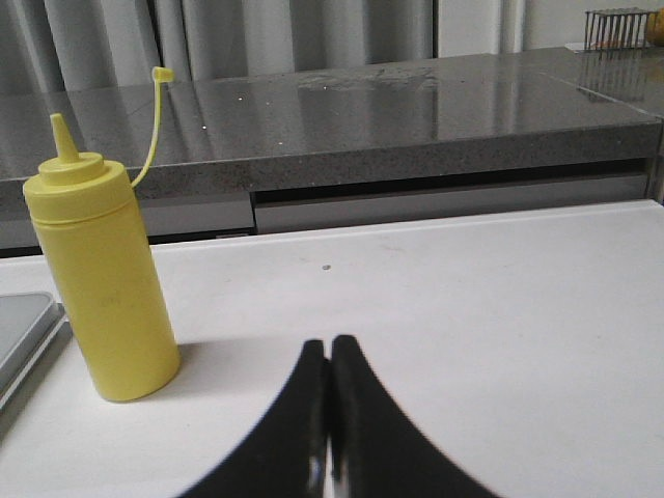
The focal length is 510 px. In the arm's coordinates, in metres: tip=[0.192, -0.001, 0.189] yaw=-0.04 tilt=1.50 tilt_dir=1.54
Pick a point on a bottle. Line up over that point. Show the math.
Bottle: at (81, 202)
Where the gripper would land: below the picture
Gap right in the picture ≈ -0.153 m
Gap up in the picture ≈ 0.190 m
Picture right, in the arm's axes = (cos(yaw), sin(yaw)) = (cos(-0.04), sin(-0.04)) = (0.999, -0.040)
Picture up, in the arm's axes = (-sin(yaw), cos(yaw)) = (0.040, 0.999)
Move = gap right × picture right + gap up × picture up = -0.153 × (0.999, -0.040) + 0.190 × (0.040, 0.999) = (-0.145, 0.196) m
Goal = tip + move = (0.192, -0.001) + (-0.145, 0.196) = (0.047, 0.195) m
Distance to move = √((-0.145)² + 0.196²) = 0.244 m
Lined up before the move (within 0.02 m)? 0.244 ≥ 0.02, so no
